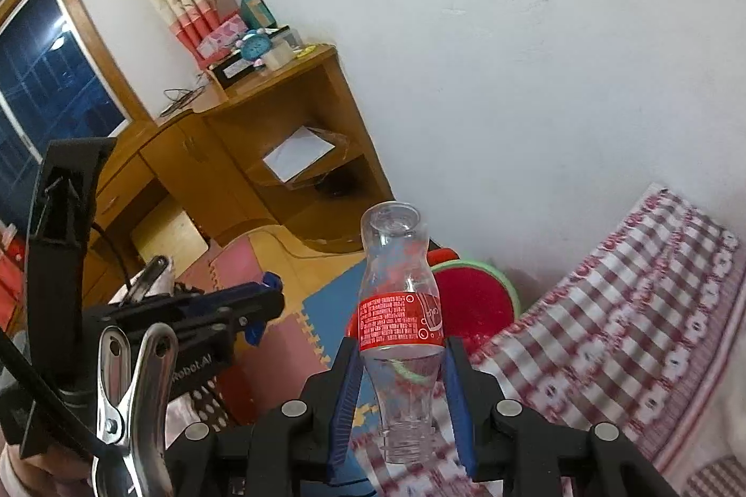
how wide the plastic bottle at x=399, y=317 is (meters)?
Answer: 0.028 m
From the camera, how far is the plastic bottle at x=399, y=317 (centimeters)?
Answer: 10.4 cm
